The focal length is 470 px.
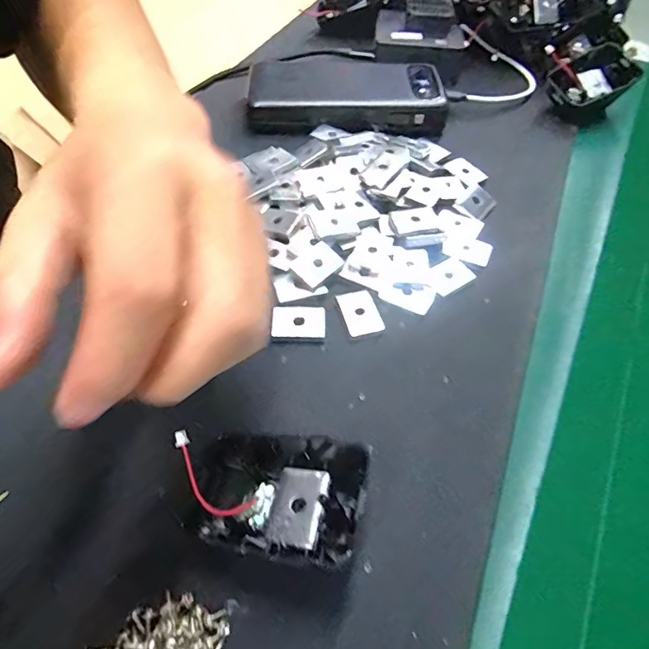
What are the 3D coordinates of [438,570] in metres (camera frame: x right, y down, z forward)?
(0.045, 0.097, 0.183)

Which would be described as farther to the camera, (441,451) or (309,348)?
(309,348)

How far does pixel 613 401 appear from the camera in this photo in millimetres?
761

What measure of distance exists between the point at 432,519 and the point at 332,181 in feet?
0.703

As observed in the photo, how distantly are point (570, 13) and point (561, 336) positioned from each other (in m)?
0.338

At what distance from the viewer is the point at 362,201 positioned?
0.299m

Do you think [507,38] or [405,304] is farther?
[507,38]

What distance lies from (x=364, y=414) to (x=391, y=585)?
0.241 ft

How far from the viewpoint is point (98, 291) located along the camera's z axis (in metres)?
0.109

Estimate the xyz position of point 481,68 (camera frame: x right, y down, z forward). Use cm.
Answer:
(15.2, -24.7, 44.8)

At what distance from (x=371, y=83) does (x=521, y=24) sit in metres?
0.148

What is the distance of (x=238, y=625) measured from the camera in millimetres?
171

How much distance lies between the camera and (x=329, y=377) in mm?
238

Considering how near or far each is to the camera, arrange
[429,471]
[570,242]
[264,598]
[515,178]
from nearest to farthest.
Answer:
1. [264,598]
2. [429,471]
3. [570,242]
4. [515,178]

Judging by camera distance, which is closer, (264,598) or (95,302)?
(95,302)

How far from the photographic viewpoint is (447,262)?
27.8 cm

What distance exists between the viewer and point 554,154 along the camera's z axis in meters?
0.355

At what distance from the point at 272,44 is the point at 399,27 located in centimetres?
13.4

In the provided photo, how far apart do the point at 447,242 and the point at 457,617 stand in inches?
7.83

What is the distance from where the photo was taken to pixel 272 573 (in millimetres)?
183

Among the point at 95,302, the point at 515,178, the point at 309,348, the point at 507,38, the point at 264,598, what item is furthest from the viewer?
the point at 507,38

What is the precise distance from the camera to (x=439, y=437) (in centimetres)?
22.0

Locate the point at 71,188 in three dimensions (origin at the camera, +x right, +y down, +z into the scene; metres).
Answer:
(-0.076, -0.041, 0.139)
